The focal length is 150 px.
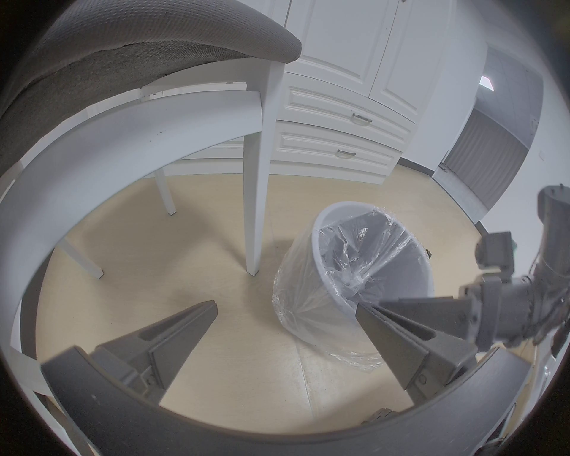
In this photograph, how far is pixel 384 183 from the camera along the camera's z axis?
95.7cm

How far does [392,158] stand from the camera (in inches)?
29.42

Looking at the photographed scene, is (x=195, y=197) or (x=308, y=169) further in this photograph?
(x=308, y=169)

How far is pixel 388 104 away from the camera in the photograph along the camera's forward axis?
1.627 ft

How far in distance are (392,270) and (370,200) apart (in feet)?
2.002

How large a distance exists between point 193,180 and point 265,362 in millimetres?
722

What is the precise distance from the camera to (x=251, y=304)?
1.143ft

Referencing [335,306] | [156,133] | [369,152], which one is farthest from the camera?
[369,152]

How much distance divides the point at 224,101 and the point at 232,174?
0.659 metres

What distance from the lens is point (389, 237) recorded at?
0.855 feet

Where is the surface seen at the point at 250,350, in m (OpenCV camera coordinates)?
(-0.074, 0.269, 0.279)

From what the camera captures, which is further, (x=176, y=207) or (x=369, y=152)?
(x=369, y=152)

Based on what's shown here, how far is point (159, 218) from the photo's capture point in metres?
0.455

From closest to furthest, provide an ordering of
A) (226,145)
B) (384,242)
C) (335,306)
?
(335,306) < (384,242) < (226,145)

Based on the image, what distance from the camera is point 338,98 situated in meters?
0.473

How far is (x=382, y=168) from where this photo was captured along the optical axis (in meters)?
0.801

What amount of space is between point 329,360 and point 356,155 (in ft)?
2.805

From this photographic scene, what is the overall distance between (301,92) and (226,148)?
36.9 centimetres

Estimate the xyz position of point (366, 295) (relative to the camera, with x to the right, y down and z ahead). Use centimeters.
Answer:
(15.8, 12.8, 26.0)

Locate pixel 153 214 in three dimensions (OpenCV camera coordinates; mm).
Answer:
(-481, -52, 460)

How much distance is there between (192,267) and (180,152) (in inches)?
15.17

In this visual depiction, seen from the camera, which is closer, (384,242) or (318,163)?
(384,242)

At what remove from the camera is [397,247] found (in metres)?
0.251
